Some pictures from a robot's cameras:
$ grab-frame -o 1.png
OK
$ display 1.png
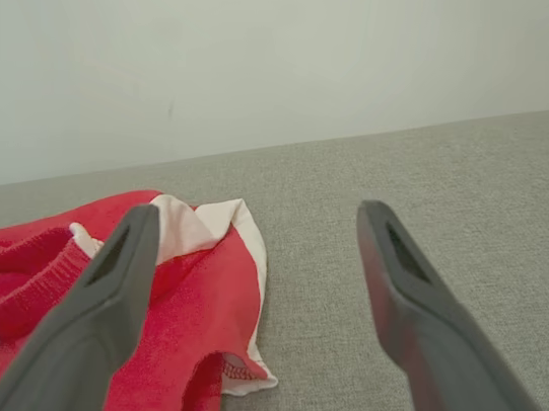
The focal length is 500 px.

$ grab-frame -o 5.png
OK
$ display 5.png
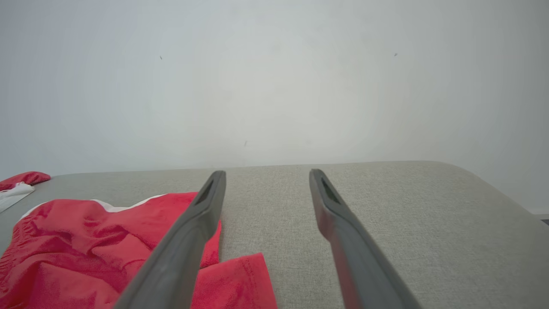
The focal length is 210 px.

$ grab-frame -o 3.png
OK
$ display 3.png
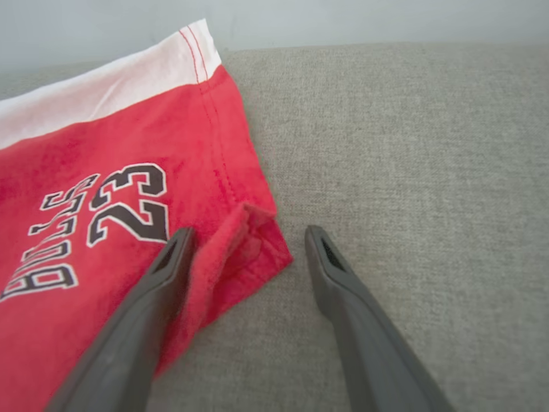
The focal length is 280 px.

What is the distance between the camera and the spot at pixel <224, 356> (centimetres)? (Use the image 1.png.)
19.7
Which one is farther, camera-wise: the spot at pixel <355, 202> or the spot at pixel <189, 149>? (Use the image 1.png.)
spot at pixel <189, 149>
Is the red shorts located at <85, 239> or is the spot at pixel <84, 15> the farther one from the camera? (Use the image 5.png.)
spot at pixel <84, 15>
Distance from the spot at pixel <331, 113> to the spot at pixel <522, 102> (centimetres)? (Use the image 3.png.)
7.9
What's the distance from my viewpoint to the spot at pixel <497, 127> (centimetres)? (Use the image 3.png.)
11.5
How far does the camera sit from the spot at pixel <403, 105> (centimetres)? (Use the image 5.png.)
51.6
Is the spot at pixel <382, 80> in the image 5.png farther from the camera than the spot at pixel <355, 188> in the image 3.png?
yes
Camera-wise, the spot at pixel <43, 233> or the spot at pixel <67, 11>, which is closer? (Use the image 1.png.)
spot at pixel <43, 233>
